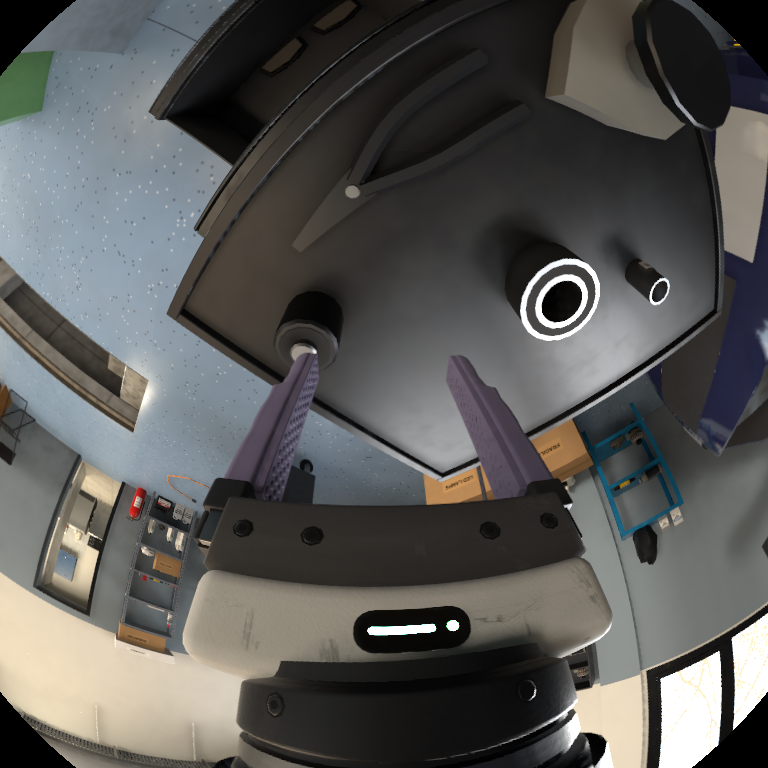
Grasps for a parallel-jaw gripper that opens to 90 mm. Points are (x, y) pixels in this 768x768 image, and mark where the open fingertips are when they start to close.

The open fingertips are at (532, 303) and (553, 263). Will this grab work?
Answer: No

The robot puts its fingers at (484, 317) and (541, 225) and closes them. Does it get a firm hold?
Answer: No

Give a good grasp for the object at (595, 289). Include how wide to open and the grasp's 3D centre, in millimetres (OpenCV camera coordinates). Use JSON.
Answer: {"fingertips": [[510, 322], [583, 248]], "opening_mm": 90, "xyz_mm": [132, -79, 205]}

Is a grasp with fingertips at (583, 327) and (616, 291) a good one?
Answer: No

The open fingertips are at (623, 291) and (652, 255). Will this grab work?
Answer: Yes

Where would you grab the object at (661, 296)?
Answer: [[627, 296], [652, 254]]

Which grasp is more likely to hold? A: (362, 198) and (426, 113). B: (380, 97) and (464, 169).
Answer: B

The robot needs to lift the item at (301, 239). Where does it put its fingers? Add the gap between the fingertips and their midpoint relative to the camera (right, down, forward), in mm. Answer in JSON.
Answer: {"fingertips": [[352, 118], [431, 193]], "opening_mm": 71, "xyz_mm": [6, -142, 146]}

